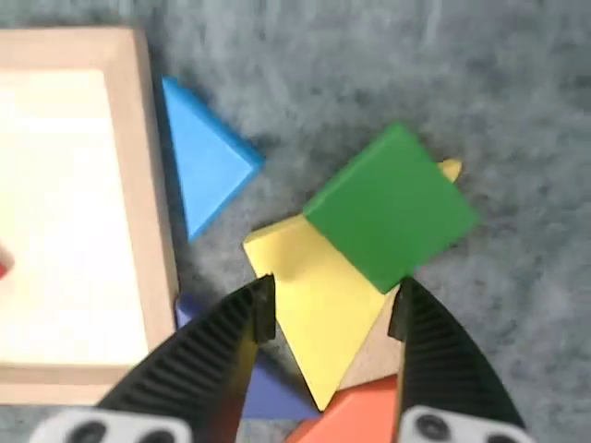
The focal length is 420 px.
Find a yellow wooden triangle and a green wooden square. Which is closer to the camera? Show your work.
Yellow wooden triangle: at (319, 323), depth ≈ 13.6 cm
Green wooden square: at (392, 208), depth ≈ 11.3 cm
Depths: 11.3 < 13.6
Answer: green wooden square
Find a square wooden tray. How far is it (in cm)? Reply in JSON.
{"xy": [152, 185], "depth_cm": 12.0}
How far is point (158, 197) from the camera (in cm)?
12.3
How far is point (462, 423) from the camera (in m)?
0.072
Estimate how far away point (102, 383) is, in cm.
14.5
